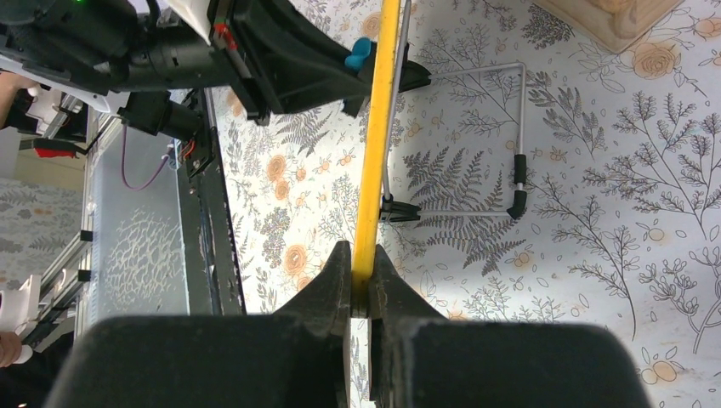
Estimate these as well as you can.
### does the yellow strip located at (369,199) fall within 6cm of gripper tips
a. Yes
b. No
a.

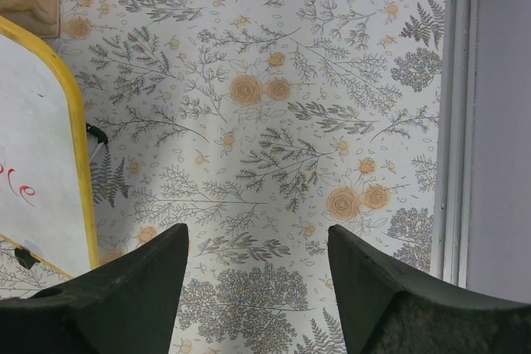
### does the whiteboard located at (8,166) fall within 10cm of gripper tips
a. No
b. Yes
a.

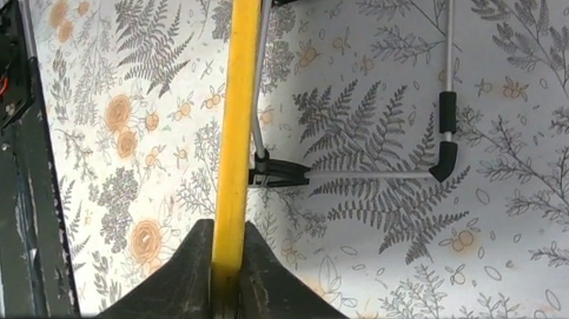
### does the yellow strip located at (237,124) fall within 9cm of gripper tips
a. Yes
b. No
a.

